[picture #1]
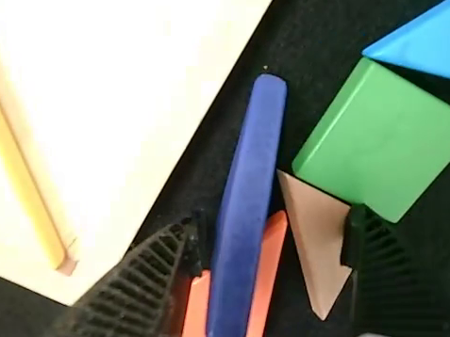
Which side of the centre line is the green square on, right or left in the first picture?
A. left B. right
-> B
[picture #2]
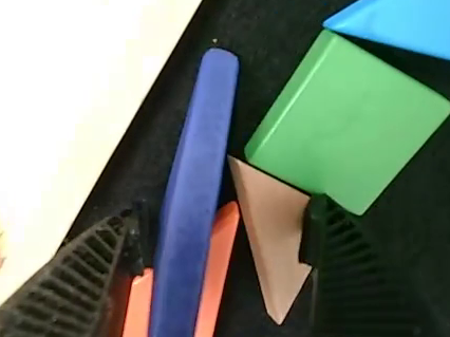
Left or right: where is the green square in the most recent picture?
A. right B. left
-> A
